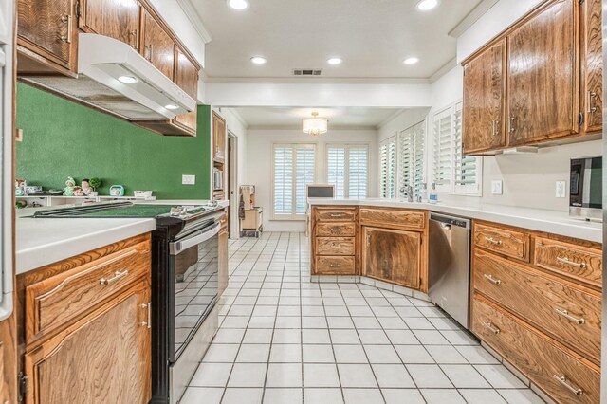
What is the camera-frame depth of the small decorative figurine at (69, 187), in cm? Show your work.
Edge pixels: (71, 177), (67, 196)
True size across the line of sight ≈ 23.5 cm
Apparent size = √((71 - 67)² + (196 - 177)²) = 19 px
Focal length ≈ 320 px
Distance from the camera = focal length · true size / apparent size = 320 · 23.5 / 19 = 395.8 cm
